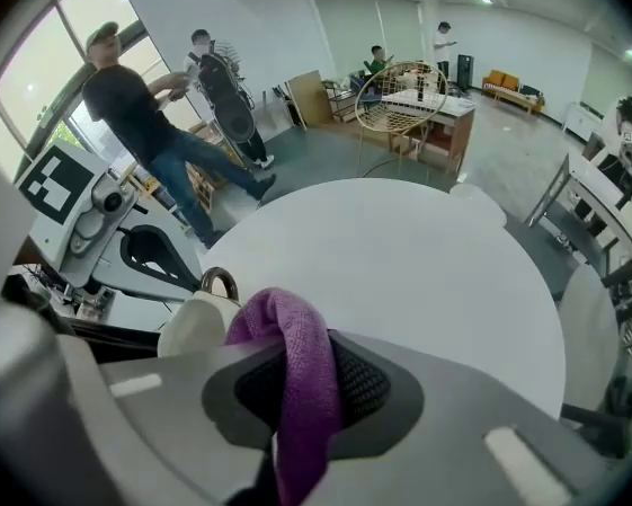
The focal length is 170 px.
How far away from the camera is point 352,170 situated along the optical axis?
51.97 inches

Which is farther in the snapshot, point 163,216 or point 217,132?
point 217,132

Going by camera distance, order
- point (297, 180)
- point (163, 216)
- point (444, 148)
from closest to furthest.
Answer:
point (163, 216), point (444, 148), point (297, 180)

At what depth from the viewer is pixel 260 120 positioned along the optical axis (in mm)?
2037

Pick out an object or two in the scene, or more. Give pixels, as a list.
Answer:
- mug (189, 328)
- purple cloth (295, 371)

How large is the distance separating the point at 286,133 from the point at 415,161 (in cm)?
195.8

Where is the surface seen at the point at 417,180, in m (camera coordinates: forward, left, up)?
(1.060, -0.728, 0.518)

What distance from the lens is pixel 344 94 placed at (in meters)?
2.217

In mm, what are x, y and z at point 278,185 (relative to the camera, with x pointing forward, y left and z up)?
(1516, 350, 635)

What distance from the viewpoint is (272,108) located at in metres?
2.009

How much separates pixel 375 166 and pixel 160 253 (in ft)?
4.873

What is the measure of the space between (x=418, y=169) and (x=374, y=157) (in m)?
0.407

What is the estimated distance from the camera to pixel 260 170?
179.6 cm

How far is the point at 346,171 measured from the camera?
1.330 meters

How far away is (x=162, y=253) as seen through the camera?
13.8cm

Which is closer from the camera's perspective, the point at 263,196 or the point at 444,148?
the point at 444,148

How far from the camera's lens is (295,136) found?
81.29 inches

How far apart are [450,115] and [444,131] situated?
451 millimetres
